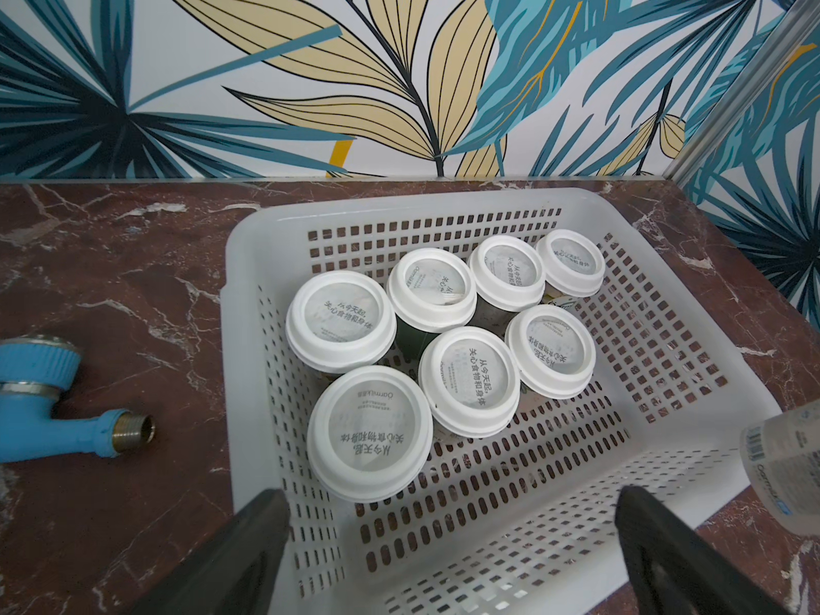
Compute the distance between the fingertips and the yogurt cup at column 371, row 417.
I'd put it at 12.2 cm.
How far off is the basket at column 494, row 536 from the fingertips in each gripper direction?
Shift 3.1 cm right, 16.2 cm down and 8.8 cm forward.
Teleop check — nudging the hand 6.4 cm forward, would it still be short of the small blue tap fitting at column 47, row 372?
yes
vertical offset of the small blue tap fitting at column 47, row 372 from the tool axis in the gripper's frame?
In gripper coordinates, the vertical correction needed to align with the small blue tap fitting at column 47, row 372 is 4.7 cm down.
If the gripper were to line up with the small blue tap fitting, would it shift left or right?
Pretty sure it's left.
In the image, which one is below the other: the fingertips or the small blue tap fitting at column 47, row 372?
In the image, the fingertips are below the small blue tap fitting at column 47, row 372.
